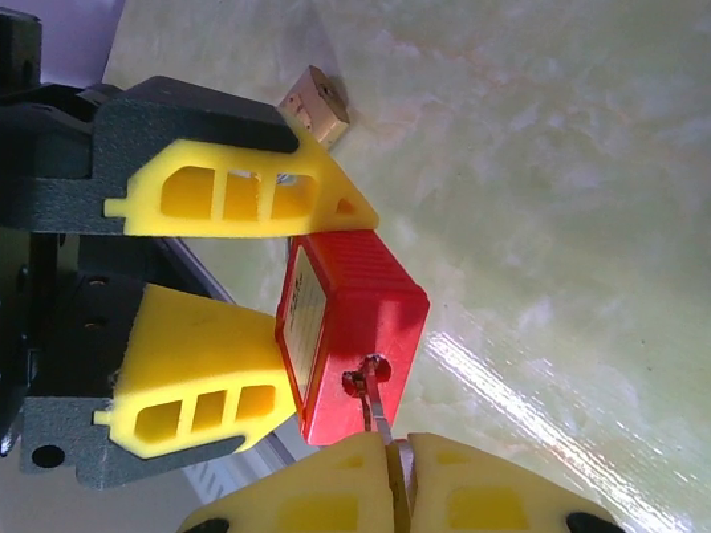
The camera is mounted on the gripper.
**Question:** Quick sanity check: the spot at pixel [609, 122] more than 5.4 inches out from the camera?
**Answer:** yes

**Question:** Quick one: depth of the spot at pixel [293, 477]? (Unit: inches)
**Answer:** approximately 3.0 inches

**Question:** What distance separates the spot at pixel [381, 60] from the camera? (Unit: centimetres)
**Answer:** approximately 28.1 centimetres

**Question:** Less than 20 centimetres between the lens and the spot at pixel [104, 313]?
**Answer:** yes

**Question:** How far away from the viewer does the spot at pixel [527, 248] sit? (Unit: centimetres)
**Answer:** approximately 21.6 centimetres

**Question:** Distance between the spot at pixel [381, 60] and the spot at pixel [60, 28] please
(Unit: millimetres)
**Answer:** approximately 490 millimetres

